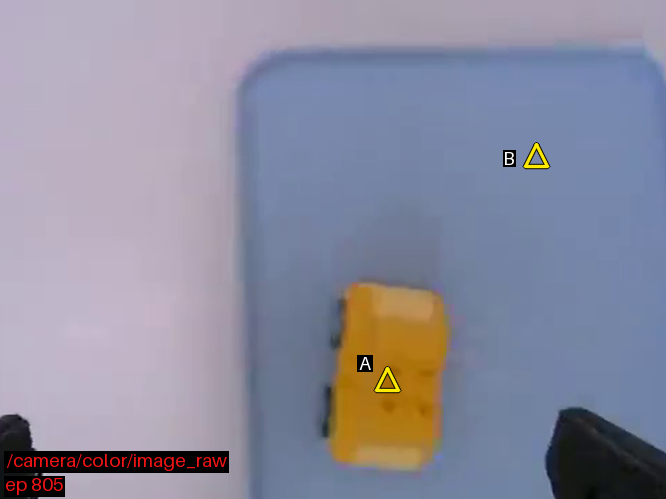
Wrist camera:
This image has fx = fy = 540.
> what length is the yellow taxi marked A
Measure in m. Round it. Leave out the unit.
0.09
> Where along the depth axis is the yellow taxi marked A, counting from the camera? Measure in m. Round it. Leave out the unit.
0.26
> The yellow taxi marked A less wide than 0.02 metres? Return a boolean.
false
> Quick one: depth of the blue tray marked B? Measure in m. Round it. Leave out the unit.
0.34
